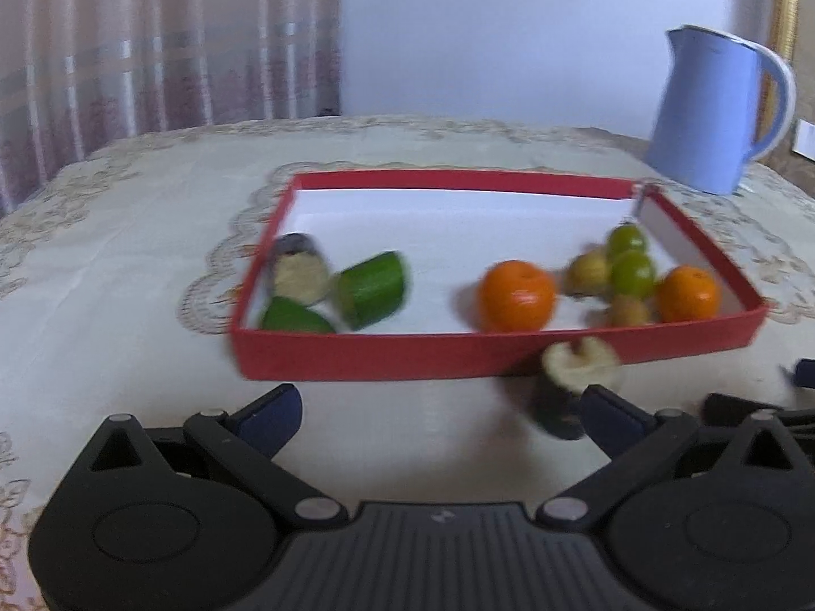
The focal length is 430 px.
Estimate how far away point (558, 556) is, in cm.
4.9
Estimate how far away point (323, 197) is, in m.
0.323
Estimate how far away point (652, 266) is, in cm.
24.9
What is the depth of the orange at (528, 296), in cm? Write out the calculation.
Actual size ~ 4.2 cm
Endpoints: (477, 296), (556, 296)
Size in pixels = 556 - 477 = 79 px
Distance = focal length * actual size / size in pixels = 430 * 4.2 / 79 = 22.9 cm
